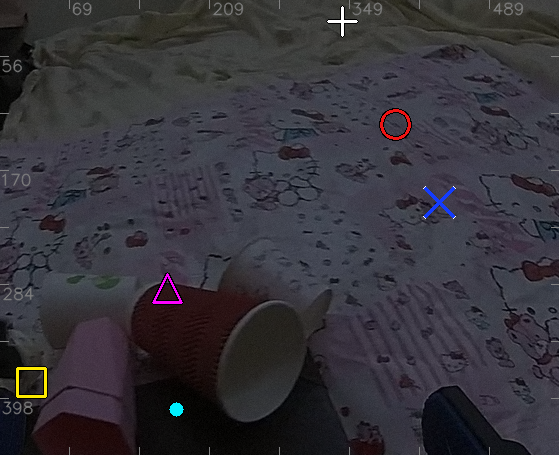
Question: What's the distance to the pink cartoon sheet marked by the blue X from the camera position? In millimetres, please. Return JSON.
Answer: {"answer_mm": 500}

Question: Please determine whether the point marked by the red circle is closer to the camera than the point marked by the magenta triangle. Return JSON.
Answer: {"answer": false}

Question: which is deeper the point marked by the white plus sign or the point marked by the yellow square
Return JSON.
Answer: {"answer": "point marked by the white plus sign"}

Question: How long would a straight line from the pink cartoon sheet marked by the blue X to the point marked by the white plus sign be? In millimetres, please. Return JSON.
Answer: {"answer_mm": 864}

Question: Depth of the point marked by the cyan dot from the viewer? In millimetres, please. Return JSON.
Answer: {"answer_mm": 341}

